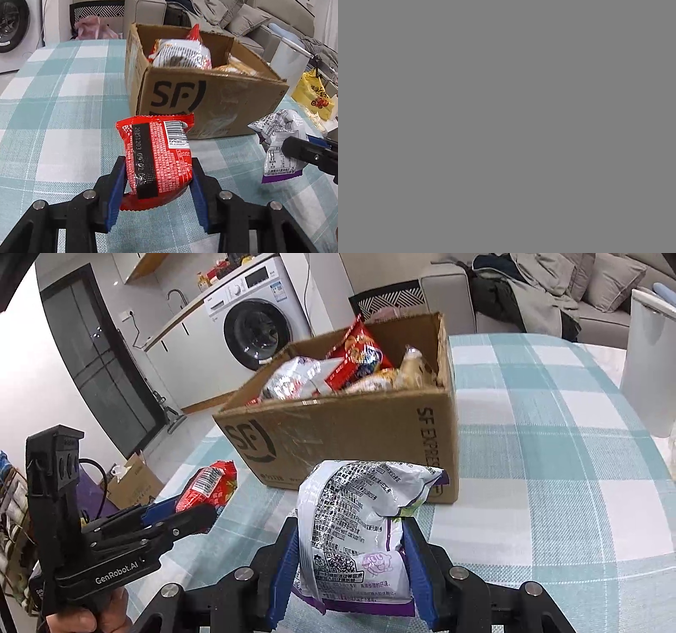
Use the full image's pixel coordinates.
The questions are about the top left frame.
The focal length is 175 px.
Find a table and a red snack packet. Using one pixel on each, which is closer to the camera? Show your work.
Table: pixel (49, 114), depth ≈ 27.2 cm
Red snack packet: pixel (156, 157), depth ≈ 11.3 cm
Comparison: 11.3 < 27.2
Closer: red snack packet
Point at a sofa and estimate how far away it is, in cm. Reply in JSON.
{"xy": [285, 7], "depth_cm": 213.6}
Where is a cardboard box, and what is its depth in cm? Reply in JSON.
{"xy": [208, 106], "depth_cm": 22.6}
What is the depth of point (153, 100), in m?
0.204
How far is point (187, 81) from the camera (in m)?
0.192
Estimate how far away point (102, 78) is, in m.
0.379
